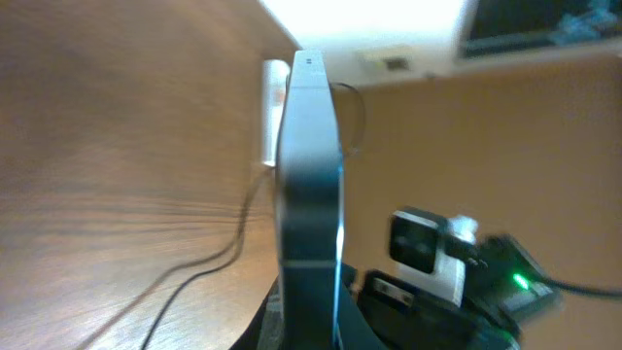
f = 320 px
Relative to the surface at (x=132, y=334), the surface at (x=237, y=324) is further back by 7.1 inches.
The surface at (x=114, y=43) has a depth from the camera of 12.5 inches.
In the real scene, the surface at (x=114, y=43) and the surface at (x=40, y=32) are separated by 2.6 inches, point to point.
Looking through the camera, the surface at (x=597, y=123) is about 30.2 inches away.
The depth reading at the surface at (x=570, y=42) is 29.7 inches.
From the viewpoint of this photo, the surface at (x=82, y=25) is 11.3 inches away.
